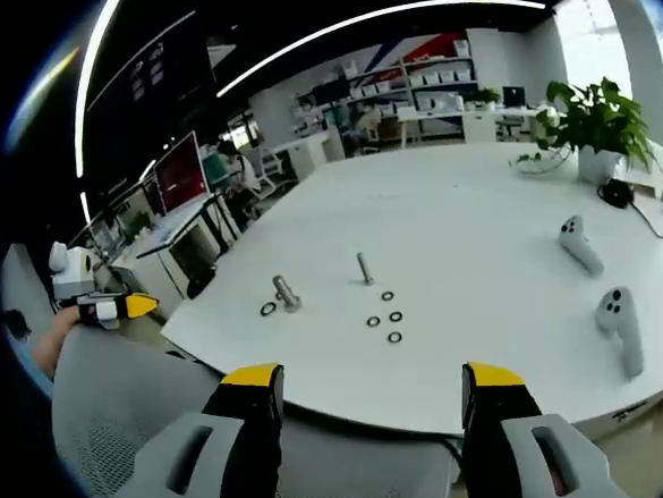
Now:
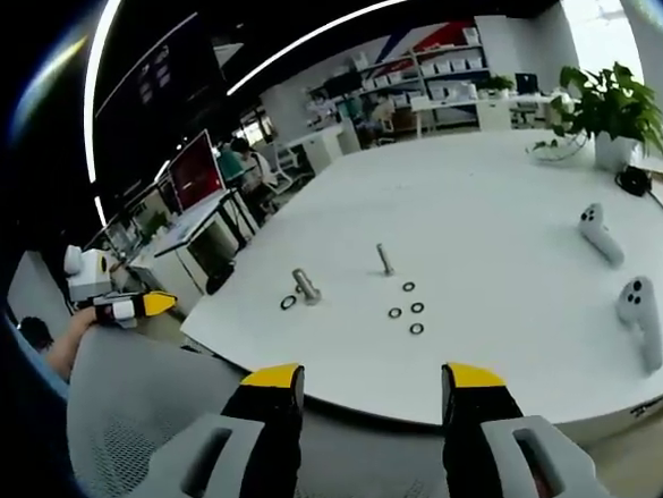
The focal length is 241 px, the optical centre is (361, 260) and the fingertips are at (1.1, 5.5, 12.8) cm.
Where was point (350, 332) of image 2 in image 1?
[330, 340]
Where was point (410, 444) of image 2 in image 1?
[390, 450]
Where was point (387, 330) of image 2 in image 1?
[365, 339]
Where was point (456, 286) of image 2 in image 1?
[435, 295]
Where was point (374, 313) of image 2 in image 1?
[353, 322]
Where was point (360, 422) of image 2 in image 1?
[341, 429]
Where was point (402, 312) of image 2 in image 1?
[381, 321]
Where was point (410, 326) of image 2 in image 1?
[388, 335]
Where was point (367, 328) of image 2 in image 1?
[345, 336]
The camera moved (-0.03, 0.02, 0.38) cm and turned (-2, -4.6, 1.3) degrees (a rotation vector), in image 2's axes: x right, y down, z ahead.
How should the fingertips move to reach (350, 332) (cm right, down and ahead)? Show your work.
Same point in image 1: (330, 340)
Lens distortion: small
Corrected for the turn = (330, 340) rotated by (2, 4.6, -1.3) degrees = (351, 331)
Shift in x = 351 - 350 = 1 px, too small to triangulate
Depth by eye ≈ 33.6 cm
Right of the camera ≈ -1.6 cm
Down from the camera ≈ 10.4 cm
Offset = (right, down, depth) - fingertips = (-1.6, 10.4, 33.6) - (1.1, 5.5, 12.8) = (-2.7, 4.9, 20.8) cm
Between the fingers? no
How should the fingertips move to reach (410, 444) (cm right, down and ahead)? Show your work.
Same point in image 1: (390, 450)
Lens distortion: too large to triangulate
Depth by eye ≈ 19.5 cm
Right of the camera ≈ 5.1 cm
Down from the camera ≈ 19.3 cm
Offset = (right, down, depth) - fingertips = (5.1, 19.3, 19.5) - (1.1, 5.5, 12.8) = (4.0, 13.8, 6.7) cm
Between the fingers? no
